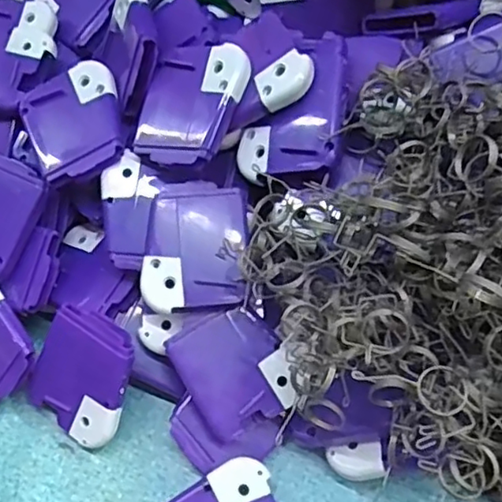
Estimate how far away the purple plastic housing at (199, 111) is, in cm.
30.4
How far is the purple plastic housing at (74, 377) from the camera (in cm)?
30.9
